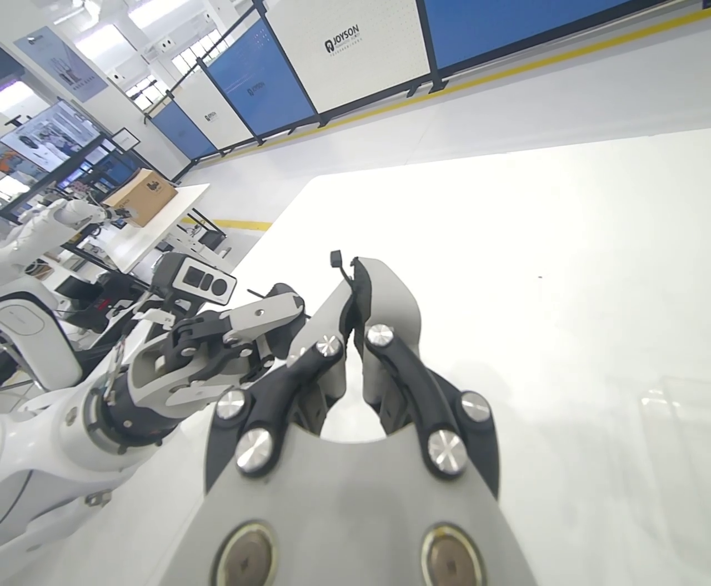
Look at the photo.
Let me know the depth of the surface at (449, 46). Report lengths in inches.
Looks like 75.5in.
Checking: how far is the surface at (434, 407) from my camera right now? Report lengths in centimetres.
It's about 6.7cm away.
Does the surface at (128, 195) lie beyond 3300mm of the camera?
no
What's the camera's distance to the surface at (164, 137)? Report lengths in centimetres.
434.9cm or so.
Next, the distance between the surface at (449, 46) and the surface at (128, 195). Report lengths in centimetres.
243.9cm
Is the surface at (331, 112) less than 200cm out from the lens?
no
